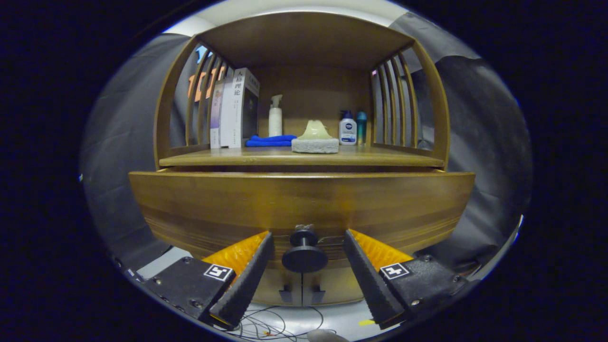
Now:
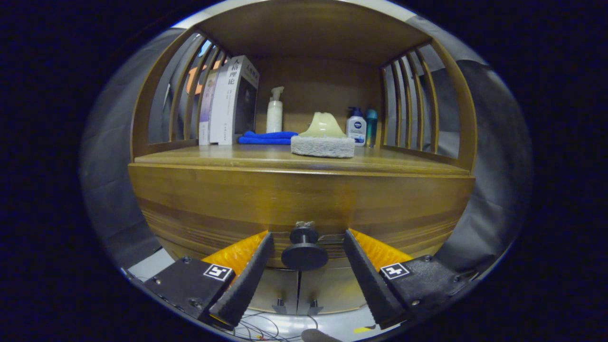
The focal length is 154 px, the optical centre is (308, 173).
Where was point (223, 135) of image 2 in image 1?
[233, 139]
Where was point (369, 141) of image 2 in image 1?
[360, 140]
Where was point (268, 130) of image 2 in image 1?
[270, 134]
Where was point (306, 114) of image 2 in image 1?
[303, 119]
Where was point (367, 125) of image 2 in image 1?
[358, 126]
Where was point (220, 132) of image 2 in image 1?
[230, 137]
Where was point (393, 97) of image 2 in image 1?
[380, 99]
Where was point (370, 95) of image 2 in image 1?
[359, 98]
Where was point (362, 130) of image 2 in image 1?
[353, 131]
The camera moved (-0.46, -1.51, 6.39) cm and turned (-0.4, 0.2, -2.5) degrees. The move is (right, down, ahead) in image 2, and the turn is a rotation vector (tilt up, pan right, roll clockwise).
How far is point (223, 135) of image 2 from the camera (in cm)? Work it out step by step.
Match in image 1: (233, 139)
Lens distortion: too large to triangulate
Depth by eye ≈ 29.3 cm
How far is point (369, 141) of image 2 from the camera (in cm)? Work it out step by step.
Match in image 1: (360, 140)
Lens distortion: too large to triangulate
Depth by eye ≈ 45.1 cm
